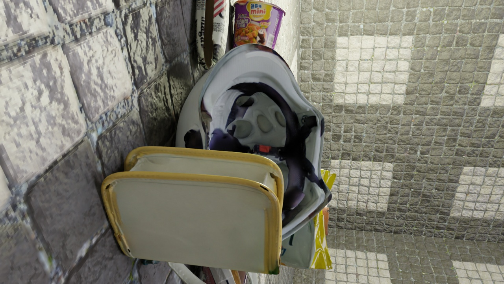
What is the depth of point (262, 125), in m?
0.437
